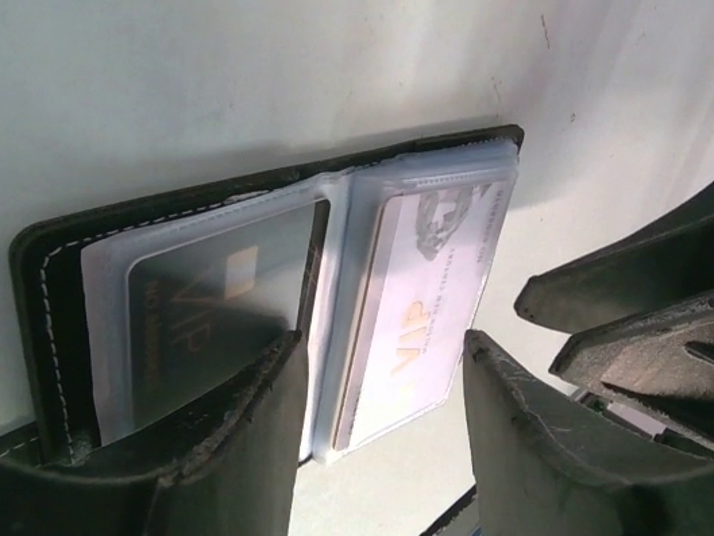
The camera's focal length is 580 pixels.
Give the depth of the spot at pixel column 420, row 427 relative to the camera. (in cm) Number only. -> 26.2
How far into the scene is the spot at pixel column 316, row 346, counting from the camera? (in cm) Number only. -> 15.8
Give the 3D distance separating the spot at pixel column 33, row 12 and the spot at pixel column 671, row 398. (in cm) Number only. -> 18.1
Between the spot at pixel column 420, row 427 and the spot at pixel column 224, row 58, what's the distance? (in cm) Number only. -> 19.8
Not the pixel distance, the real one: how far is the spot at pixel column 316, row 346 from the spot at pixel column 464, row 320? (in cm) Number only. -> 6.4
How far is the spot at pixel column 197, row 219 from where the picture was taken? (in cm) Number only. -> 10.9
